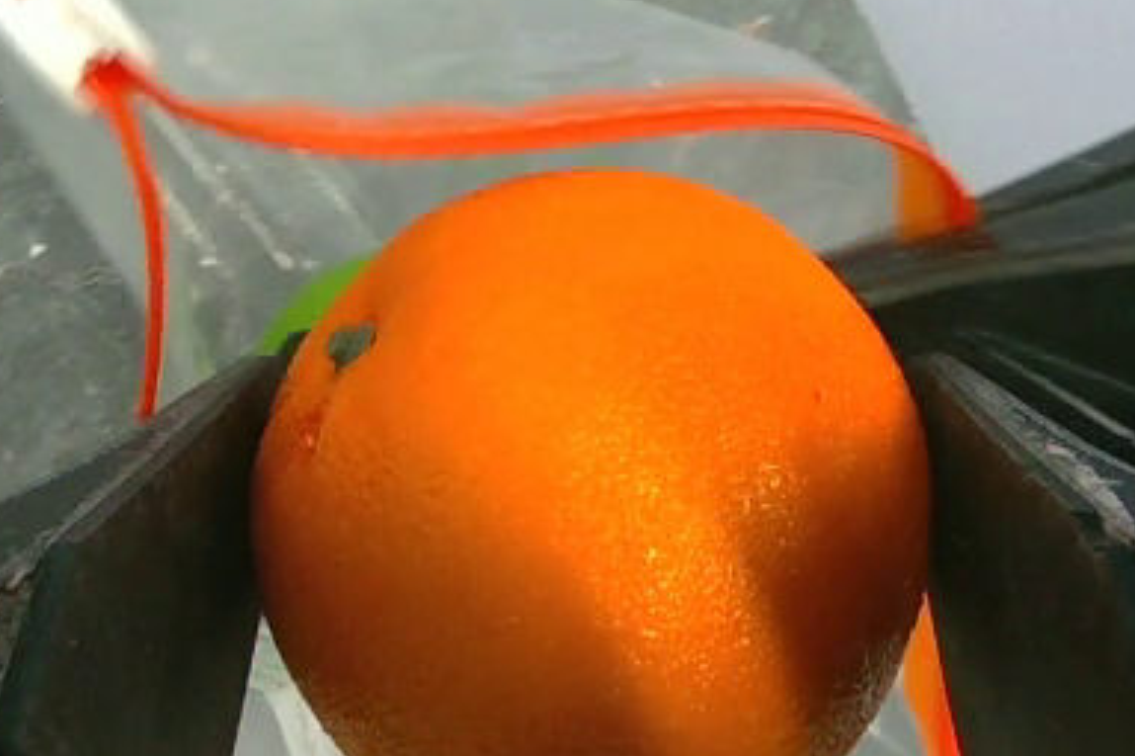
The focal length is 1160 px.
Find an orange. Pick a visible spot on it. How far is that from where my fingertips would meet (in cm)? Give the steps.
Where the fingertips would meet: pixel (595, 385), depth ≈ 14.9 cm
Orange: pixel (591, 496), depth ≈ 10.2 cm
Ahead = object depth - fingertip depth = 10.2 - 14.9 = -4.7 cm
Right of the fingertips ≈ 0.0 cm
Down from the fingertips ≈ 0.4 cm
Distance = √(ahead² + right² + down²) = √((-4.7)² + 0.0² + 0.4²) = 4.7 cm
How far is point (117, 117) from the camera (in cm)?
34.7
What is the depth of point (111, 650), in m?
0.09
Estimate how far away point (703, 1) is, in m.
0.56
